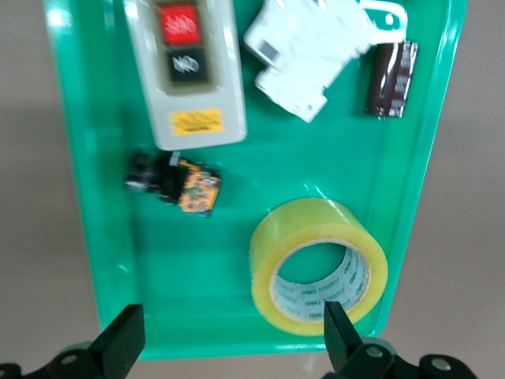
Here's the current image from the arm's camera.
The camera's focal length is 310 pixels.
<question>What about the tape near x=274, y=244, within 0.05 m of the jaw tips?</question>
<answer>no</answer>
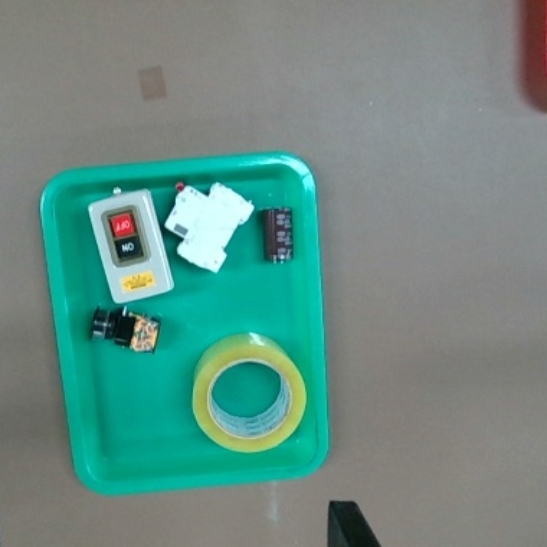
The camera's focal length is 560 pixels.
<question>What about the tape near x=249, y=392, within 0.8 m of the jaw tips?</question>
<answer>yes</answer>
